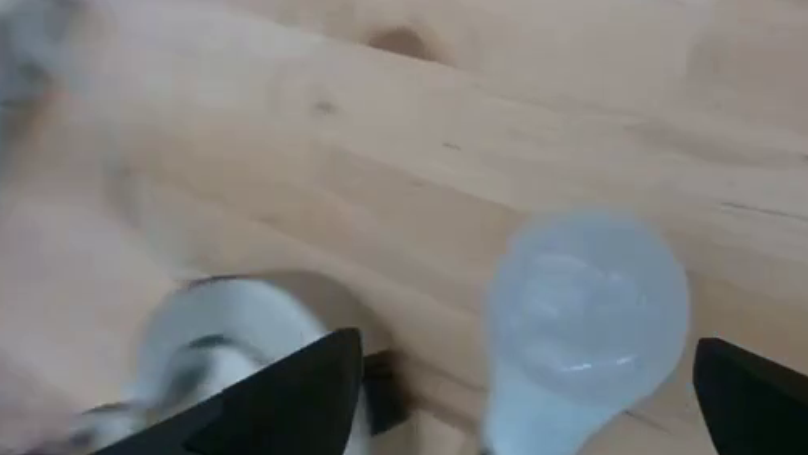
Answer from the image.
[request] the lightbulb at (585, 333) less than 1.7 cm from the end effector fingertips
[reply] No
